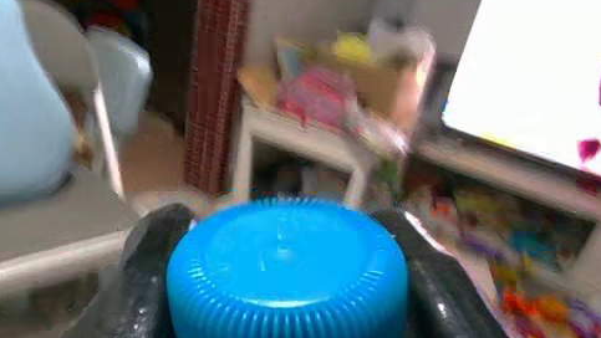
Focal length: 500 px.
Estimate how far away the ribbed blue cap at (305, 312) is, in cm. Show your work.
True size ≈ 3.0 cm
Endpoints: (172, 312), (405, 312)
Apparent size = 405 - 172 = 233 px
Depth = focal length · true size / apparent size = 500 · 3.0 / 233 = 6.4 cm
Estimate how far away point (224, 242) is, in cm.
7.1
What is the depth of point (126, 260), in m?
0.074
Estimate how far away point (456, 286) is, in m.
0.066
